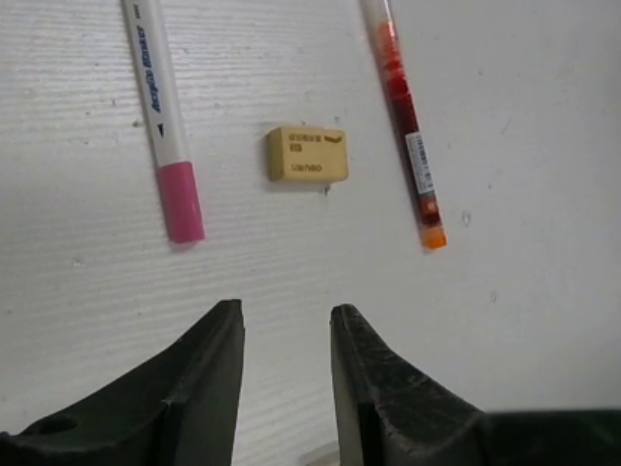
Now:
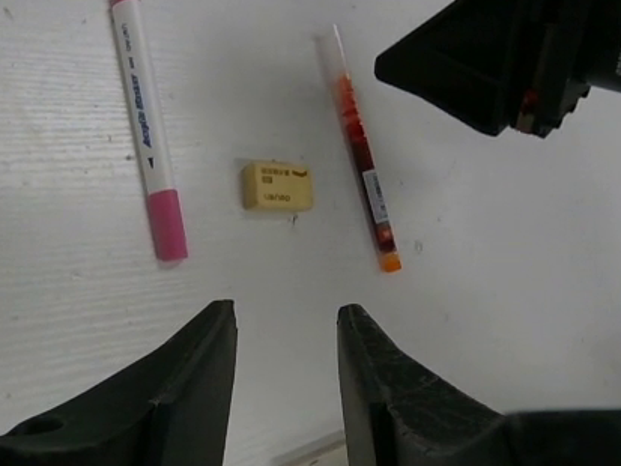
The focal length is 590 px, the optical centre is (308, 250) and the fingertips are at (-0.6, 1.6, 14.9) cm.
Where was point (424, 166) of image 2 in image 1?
[476, 125]
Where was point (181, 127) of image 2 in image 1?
[196, 86]
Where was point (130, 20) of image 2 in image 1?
out of view
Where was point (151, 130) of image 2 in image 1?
[160, 91]
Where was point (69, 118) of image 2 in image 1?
[66, 79]
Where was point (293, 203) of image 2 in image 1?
[326, 173]
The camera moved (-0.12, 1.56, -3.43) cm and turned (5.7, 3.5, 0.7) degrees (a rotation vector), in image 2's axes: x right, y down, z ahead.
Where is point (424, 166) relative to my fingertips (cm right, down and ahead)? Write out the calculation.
Match in image 1: (476, 125)
Lens distortion: small
Without the rotation = (476, 125) rotated by (-5.7, -3.5, -0.7) degrees = (434, 185)
Shift in y = 185 - 166 = 19 px
Pixels from centre = 185 - 250 = -65 px
Depth = (focal length · move down - pixels from centre · move ahead) / shift = (590 · 1.56 - (-65) · (-3.43)) / 19 = (920.4 - 222.95) / 19 = 697.45 / 19 = 36.7 cm
Right of the camera = (x - centre x) · depth / focal length = (424 - 308) · 36.7 / 590 = 7.2 cm
Down from the camera = (y - centre y) · depth / focal length = (166 - 250) · 36.7 / 590 = -5.2 cm
Offset = (right, down, depth) - fingertips = (7.2, -5.2, 36.7) - (-0.6, 1.6, 14.9) = (7.8, -6.8, 21.8) cm
If I closed now, would that point be between the fingertips? no
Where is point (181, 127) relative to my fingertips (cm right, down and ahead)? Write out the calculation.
Match in image 1: (196, 86)
Lens distortion: small
Without the rotation = (196, 86) rotated by (-5.7, -3.5, -0.7) degrees = (159, 148)
Shift in x = 159 - 181 = -22 px
Pixels from centre = 159 - 308 = -149 px
Depth = (focal length · move right - pixels from centre · move ahead) / shift = (590 · (-0.12) - (-149) · (-3.43)) / (-22) = (-70.8 - 511.07) / (-22) = -581.87 / (-22) = 26.4 cm
Right of the camera = (x - centre x) · depth / focal length = (181 - 308) · 26.4 / 590 = -5.7 cm
Down from the camera = (y - centre y) · depth / focal length = (127 - 250) · 26.4 / 590 = -5.5 cm
Offset = (right, down, depth) - fingertips = (-5.7, -5.5, 26.4) - (-0.6, 1.6, 14.9) = (-5.1, -7.1, 11.5) cm
If I closed now, would that point be between the fingertips? no
